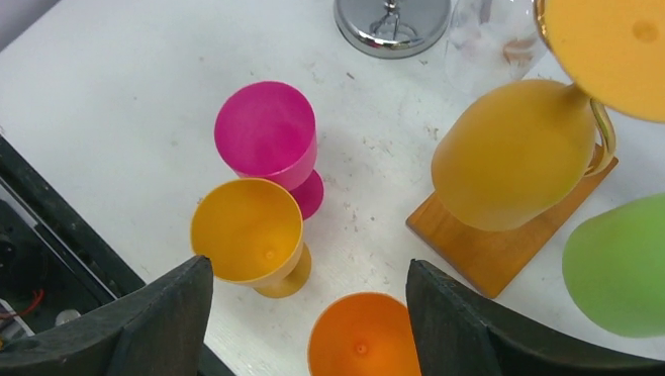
quick q: the point at column 94, row 200 under 970mm from the cam?
Yes.
So how much further back is the point at column 241, row 47 than the point at column 158, row 261, then? (in mm)
85mm.
How far into the scene is the point at column 535, row 299, counting from the camera? (in mm)
462mm.
Looking at this photo, is the point at column 628, row 15 or the point at column 259, row 294 farther from where the picture was taken?
The point at column 259, row 294.
How far back from the lens is the point at column 193, row 336? (in mm)
120mm.
